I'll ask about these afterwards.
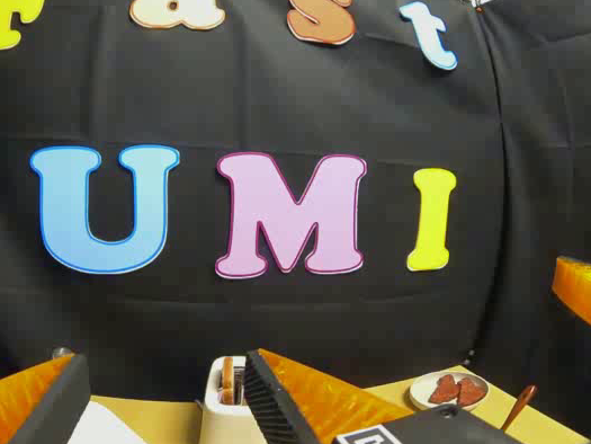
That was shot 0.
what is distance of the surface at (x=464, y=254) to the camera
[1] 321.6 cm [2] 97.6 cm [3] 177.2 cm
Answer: [2] 97.6 cm
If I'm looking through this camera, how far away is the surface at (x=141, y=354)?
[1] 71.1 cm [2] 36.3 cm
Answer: [1] 71.1 cm
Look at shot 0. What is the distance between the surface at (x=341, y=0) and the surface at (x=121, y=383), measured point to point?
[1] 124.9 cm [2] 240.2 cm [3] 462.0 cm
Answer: [1] 124.9 cm
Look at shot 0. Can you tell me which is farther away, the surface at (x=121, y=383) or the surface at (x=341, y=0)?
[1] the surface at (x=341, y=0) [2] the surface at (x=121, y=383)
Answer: [1] the surface at (x=341, y=0)
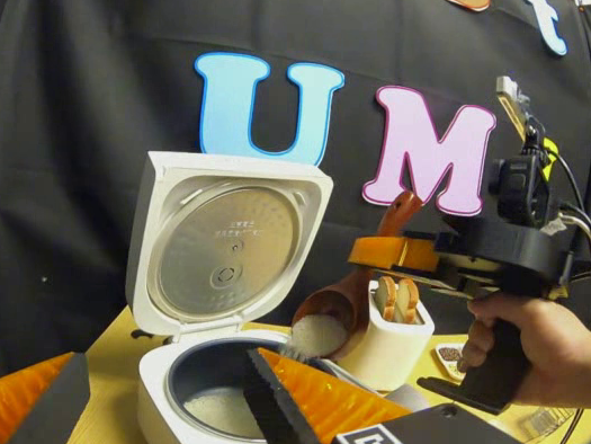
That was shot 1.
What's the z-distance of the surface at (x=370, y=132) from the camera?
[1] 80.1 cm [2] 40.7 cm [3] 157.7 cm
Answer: [1] 80.1 cm
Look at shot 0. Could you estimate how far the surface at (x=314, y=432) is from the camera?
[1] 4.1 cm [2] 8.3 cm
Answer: [2] 8.3 cm
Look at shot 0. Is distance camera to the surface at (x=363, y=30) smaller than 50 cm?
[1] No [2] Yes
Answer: [1] No
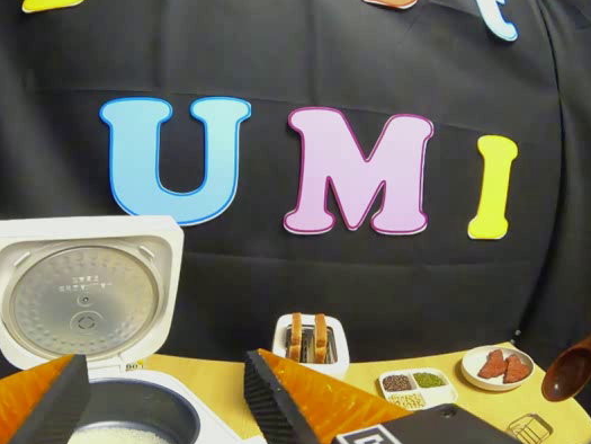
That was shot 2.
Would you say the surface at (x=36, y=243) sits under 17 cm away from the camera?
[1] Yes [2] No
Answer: [2] No
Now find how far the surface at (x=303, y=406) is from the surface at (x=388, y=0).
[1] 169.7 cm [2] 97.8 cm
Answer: [2] 97.8 cm
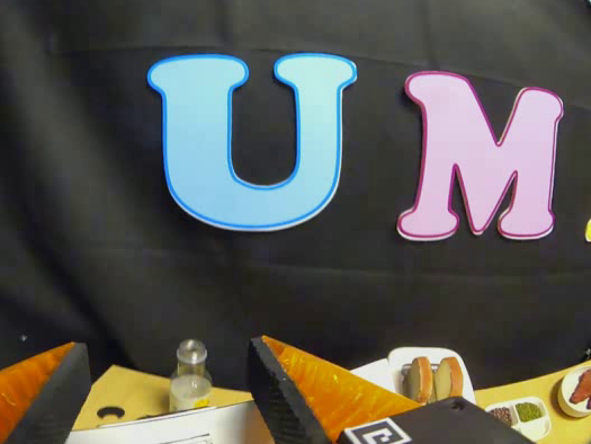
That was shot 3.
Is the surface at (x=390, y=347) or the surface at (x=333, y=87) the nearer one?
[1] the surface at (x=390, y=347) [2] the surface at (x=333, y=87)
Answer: [2] the surface at (x=333, y=87)
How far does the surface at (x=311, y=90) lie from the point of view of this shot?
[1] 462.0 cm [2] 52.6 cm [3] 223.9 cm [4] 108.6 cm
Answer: [2] 52.6 cm
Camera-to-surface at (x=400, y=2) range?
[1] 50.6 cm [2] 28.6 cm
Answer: [1] 50.6 cm
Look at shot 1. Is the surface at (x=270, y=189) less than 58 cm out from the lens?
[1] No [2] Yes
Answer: [2] Yes
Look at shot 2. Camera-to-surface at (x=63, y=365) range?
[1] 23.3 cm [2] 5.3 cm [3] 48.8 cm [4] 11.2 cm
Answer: [4] 11.2 cm
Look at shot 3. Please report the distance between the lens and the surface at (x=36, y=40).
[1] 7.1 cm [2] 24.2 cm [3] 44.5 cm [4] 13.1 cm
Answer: [3] 44.5 cm
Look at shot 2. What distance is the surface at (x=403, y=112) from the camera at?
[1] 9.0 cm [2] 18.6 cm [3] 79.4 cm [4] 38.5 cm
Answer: [3] 79.4 cm
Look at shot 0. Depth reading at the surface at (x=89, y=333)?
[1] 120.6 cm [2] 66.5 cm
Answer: [2] 66.5 cm
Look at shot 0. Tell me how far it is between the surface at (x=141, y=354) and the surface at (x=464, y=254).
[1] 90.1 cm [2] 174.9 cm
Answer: [1] 90.1 cm
